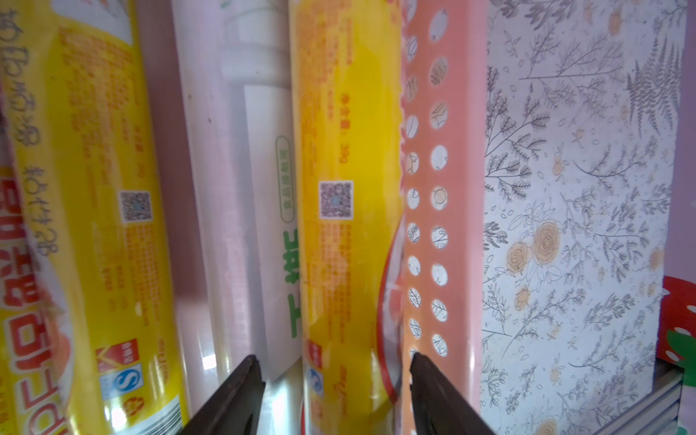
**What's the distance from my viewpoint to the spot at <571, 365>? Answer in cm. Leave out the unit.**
26.2

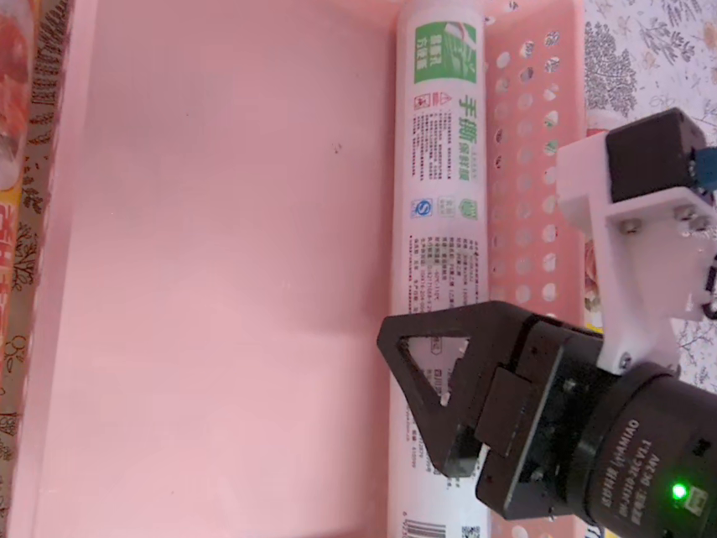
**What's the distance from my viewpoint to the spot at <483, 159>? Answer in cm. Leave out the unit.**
30.1

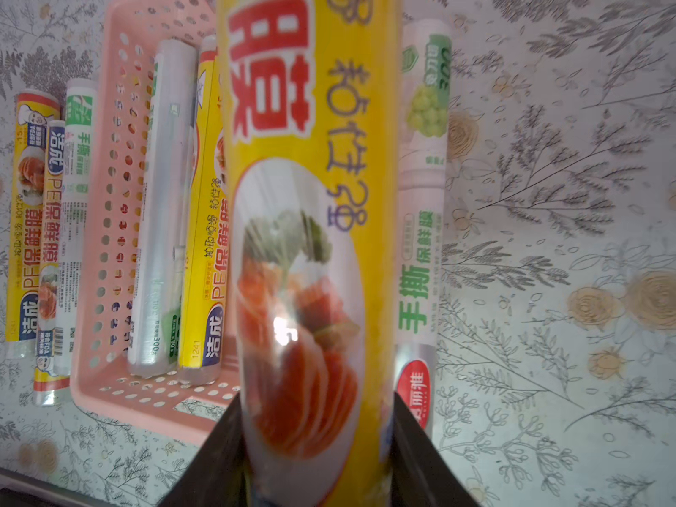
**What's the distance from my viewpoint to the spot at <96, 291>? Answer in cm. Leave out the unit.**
23.8

